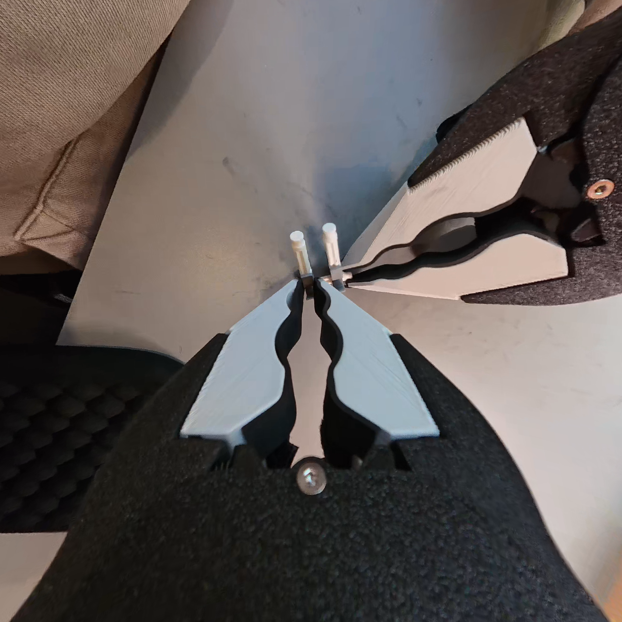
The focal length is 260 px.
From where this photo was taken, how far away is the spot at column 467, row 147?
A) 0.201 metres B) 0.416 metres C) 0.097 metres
C
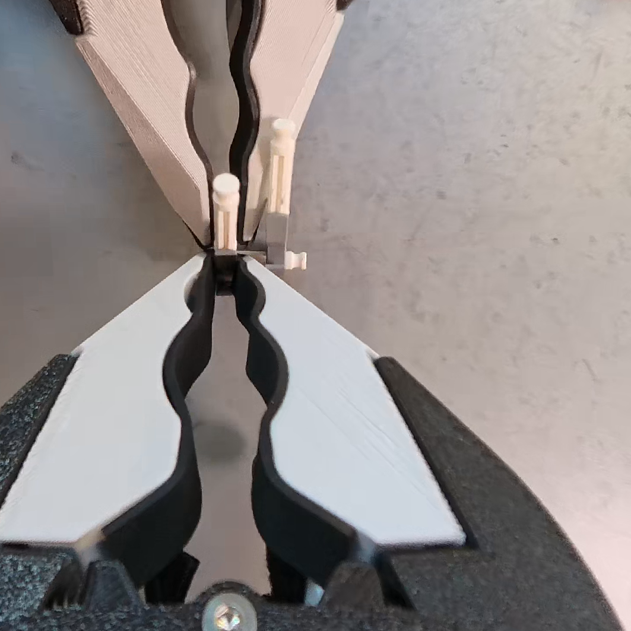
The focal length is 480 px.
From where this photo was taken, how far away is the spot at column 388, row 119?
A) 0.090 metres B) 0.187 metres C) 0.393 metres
B
